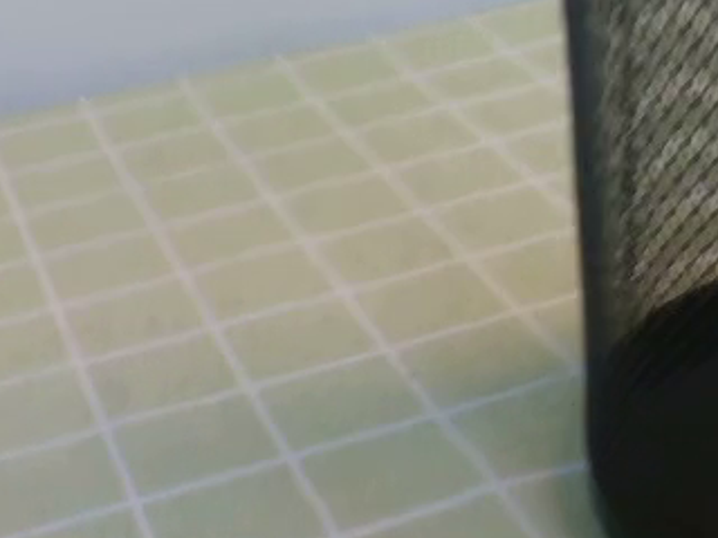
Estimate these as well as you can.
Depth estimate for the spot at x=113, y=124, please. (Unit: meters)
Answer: About 0.605 meters from the camera.
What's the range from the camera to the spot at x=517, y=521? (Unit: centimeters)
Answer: Looks like 36.4 centimeters.
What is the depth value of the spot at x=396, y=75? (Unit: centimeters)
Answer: Looks like 62.3 centimeters.
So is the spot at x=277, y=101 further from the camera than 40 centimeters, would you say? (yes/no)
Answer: yes
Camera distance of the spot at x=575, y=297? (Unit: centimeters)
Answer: Approximately 45.5 centimeters.
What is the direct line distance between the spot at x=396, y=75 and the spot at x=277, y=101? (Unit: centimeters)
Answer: roughly 5.6 centimeters
